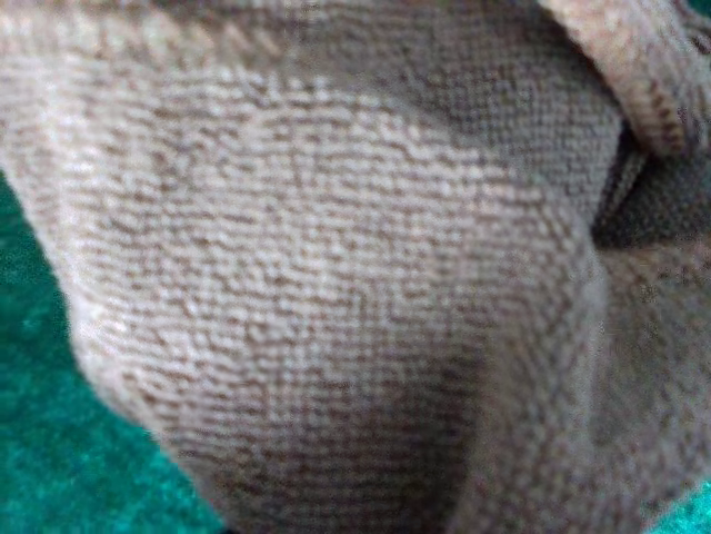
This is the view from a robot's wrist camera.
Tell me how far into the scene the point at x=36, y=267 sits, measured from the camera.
14.5 centimeters

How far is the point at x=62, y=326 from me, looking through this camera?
15.3 centimeters

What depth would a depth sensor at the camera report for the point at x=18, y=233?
14.1 centimeters

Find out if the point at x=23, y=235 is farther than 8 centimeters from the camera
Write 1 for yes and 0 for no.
1

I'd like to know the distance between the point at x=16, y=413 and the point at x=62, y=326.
3.0 centimeters

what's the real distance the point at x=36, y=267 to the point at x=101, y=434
4.8 centimeters

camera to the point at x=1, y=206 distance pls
13.8 centimeters

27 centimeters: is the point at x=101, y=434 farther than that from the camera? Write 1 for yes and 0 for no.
0

